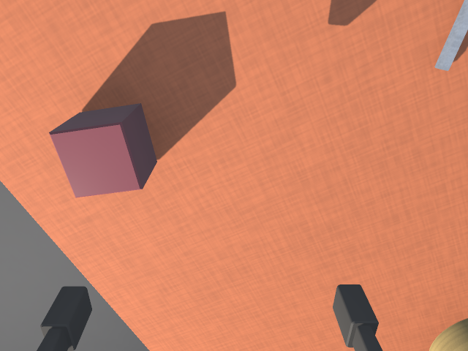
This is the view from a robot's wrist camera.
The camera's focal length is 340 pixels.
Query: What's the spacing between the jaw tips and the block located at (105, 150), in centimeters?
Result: It measures 7.3 cm.
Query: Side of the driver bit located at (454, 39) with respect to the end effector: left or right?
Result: Right, judging by the image.
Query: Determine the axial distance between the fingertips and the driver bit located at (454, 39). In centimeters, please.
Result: About 6.1 cm, forward only.
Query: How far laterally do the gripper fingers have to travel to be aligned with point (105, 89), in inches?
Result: Approximately 2.0 in left.
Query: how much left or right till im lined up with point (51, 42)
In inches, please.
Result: Roughly 2.8 in left.
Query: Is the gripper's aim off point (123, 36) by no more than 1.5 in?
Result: Nope.
